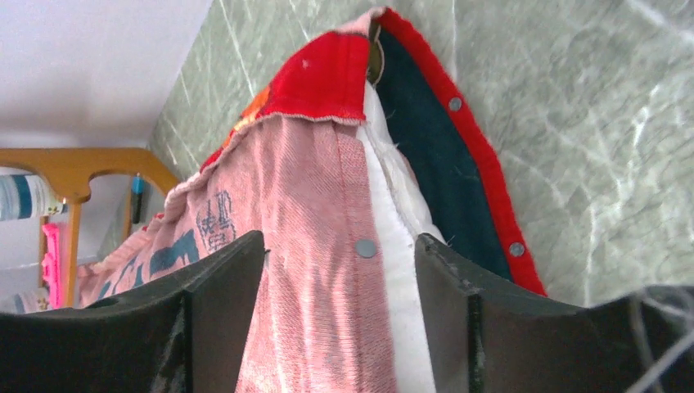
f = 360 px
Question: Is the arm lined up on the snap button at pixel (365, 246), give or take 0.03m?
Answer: No.

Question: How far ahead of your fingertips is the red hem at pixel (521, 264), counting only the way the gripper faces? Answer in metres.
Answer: 0.064m.

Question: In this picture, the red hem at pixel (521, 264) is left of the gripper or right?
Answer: Right.

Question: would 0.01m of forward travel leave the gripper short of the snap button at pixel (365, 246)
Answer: Yes.

